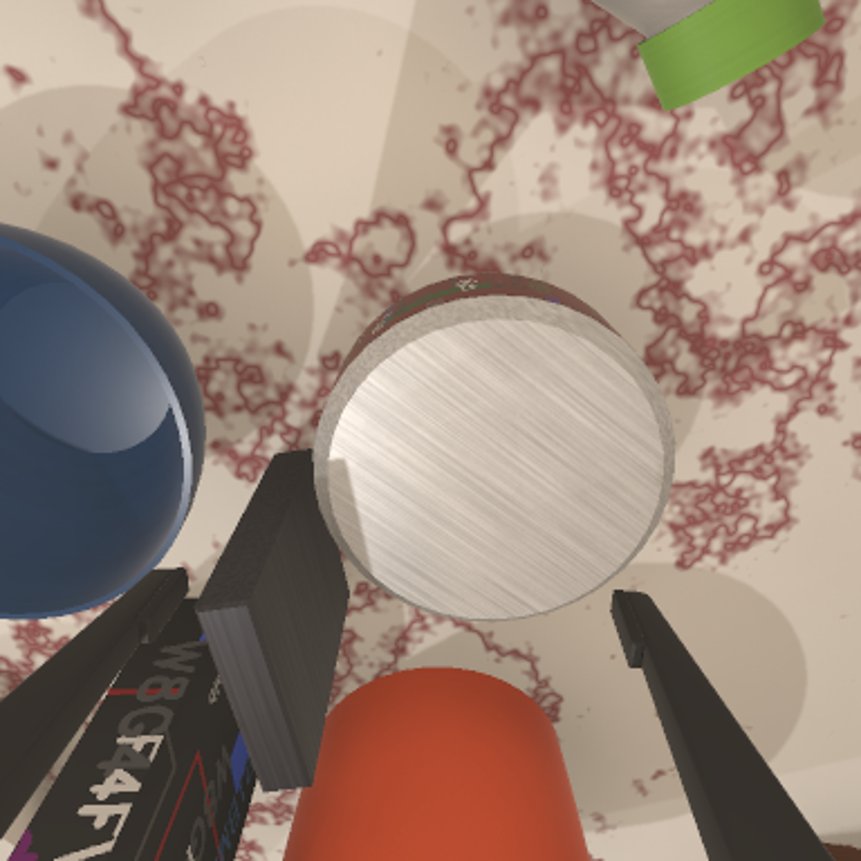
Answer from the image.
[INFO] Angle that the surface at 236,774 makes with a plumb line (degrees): 0
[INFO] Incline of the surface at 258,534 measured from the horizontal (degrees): 90
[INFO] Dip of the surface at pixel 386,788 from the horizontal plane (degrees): 88
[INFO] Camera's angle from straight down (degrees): 23
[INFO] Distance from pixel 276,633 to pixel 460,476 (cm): 5.1
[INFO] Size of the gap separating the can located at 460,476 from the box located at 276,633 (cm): 0.6
